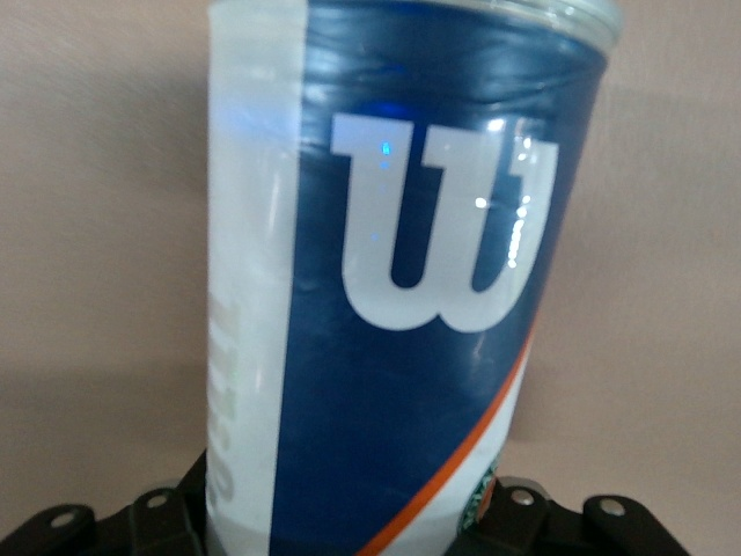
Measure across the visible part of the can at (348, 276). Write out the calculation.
Physical size ~ 7.2 cm
Edges: (210, 276), (544, 278)
Size in pixels = sqrt((544 - 210)**2 + (278 - 276)**2) = 334 px
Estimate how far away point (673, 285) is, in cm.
13.9
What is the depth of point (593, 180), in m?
0.130
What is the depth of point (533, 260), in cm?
9.3
